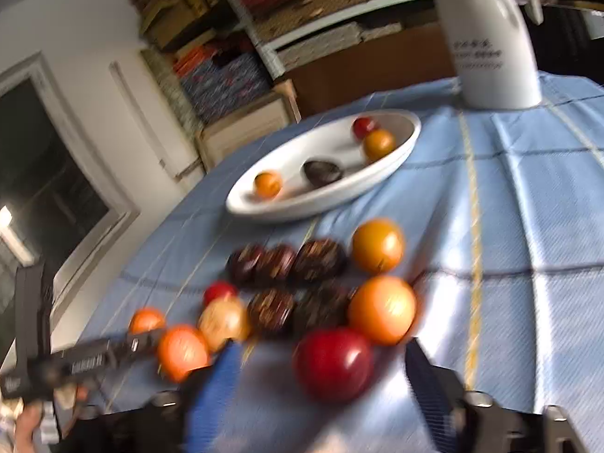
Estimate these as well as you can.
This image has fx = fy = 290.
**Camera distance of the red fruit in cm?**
12.6 cm

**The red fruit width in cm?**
3.9 cm

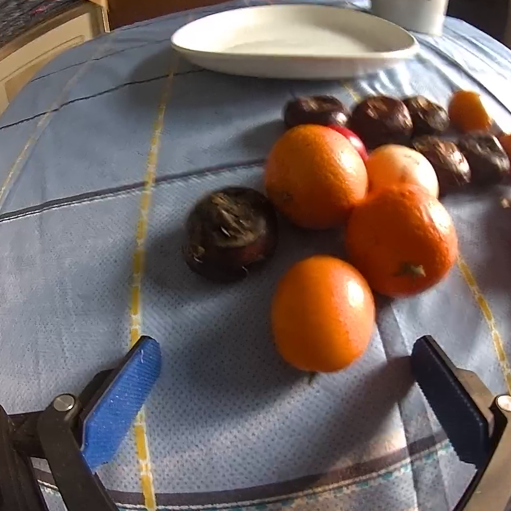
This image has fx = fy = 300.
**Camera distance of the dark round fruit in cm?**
11.6 cm

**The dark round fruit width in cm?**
3.8 cm

